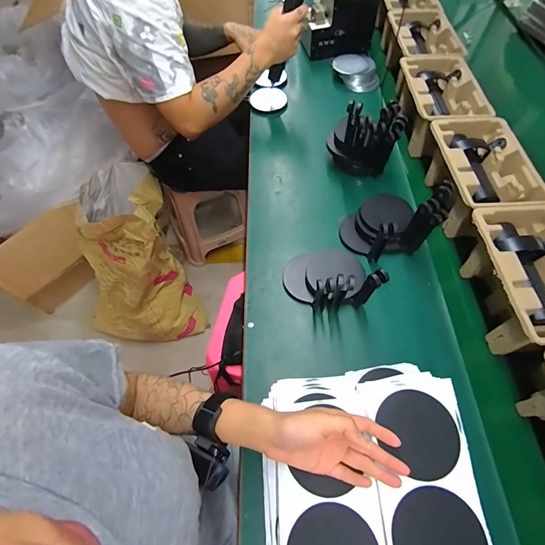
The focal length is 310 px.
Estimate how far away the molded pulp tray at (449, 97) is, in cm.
71.4
